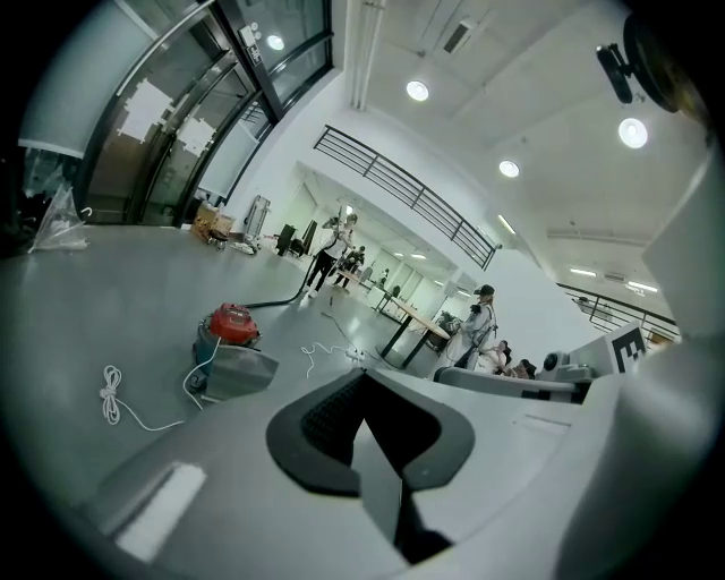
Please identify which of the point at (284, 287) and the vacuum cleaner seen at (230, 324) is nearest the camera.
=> the vacuum cleaner seen at (230, 324)
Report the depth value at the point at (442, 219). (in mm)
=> about 4672 millimeters
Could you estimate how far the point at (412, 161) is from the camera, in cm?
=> about 420 centimeters
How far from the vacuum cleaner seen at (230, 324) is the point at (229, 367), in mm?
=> about 194 millimeters
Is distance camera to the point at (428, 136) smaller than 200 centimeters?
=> no
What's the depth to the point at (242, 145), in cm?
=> about 214 centimeters
